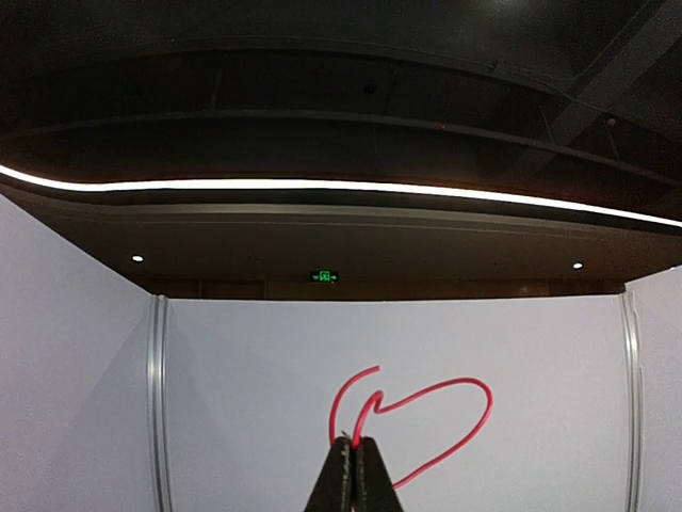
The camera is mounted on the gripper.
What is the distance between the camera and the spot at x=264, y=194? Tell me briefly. 2.75 m from the camera.
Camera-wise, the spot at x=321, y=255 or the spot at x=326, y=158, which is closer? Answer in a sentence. It's the spot at x=326, y=158.
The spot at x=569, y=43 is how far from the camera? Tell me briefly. 1.53 m or so.
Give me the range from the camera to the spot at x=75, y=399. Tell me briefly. About 0.35 m.
